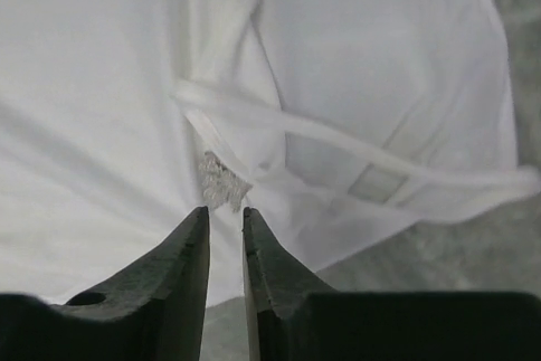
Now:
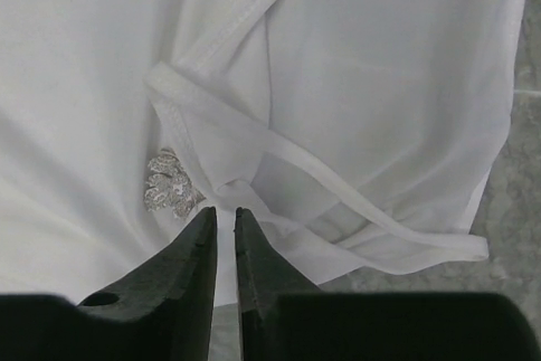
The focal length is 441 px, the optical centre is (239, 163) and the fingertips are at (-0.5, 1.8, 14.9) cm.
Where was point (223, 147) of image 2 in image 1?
[251, 138]
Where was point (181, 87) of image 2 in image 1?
[203, 96]
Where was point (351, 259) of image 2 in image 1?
[403, 216]
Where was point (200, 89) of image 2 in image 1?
[218, 94]
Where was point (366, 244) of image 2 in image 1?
[412, 198]
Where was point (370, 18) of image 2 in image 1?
out of view
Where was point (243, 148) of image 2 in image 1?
[267, 134]
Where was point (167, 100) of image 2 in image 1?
[194, 109]
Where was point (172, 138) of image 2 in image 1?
[209, 140]
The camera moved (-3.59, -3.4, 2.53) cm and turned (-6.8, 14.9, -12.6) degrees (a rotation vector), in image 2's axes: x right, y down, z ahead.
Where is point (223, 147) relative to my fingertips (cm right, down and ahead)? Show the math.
In image 1: (251, 138)
Lens distortion: small
Corrected for the turn = (251, 138) rotated by (6.8, -14.9, 12.6) degrees = (146, 74)
Parallax in x = 146 − 223 = -77 px
Pixels from centre = 146 − 239 = -93 px
Depth = (focal length × move right − pixels from centre × move ahead) / parallax = (441 × (-3.59) − (-93) × 2.53) / (-77) = (-1583.19 − (-235.29)) / (-77) = -1347.9 / (-77) = 17.5 cm
Right of the camera = (x − centre x) × depth / focal length = (223 − 239) × 17.5 / 441 = -0.6 cm
Down from the camera = (y − centre y) × depth / focal length = (147 − 163) × 17.5 / 441 = -0.6 cm
From the fingertips = (right, down, depth) − fingertips = (-0.6, -0.6, 17.5) − (-0.5, 1.8, 14.9) = (-0.1, -2.4, 2.6) cm
Between the fingers? no
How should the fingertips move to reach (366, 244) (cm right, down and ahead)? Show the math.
In image 1: (412, 198)
Lens distortion: small
Corrected for the turn = (412, 198) rotated by (6.8, -14.9, 12.6) degrees = (284, 167)
Parallax in x = 284 − 366 = -82 px
Pixels from centre = 284 − 239 = 45 px
Depth = (focal length × move right − pixels from centre × move ahead) / parallax = (441 × (-3.59) − 45 × 2.53) / (-82) = (-1583.19 − 113.85) / (-82) = -1697.04 / (-82) = 20.7 cm
Right of the camera = (x − centre x) × depth / focal length = (366 − 239) × 20.7 / 441 = 6.0 cm
Down from the camera = (y − centre y) × depth / focal length = (244 − 163) × 20.7 / 441 = 3.8 cm
From the fingertips = (right, down, depth) − fingertips = (6.0, 3.8, 20.7) − (-0.5, 1.8, 14.9) = (6.5, 2.0, 5.8) cm
Between the fingers? no
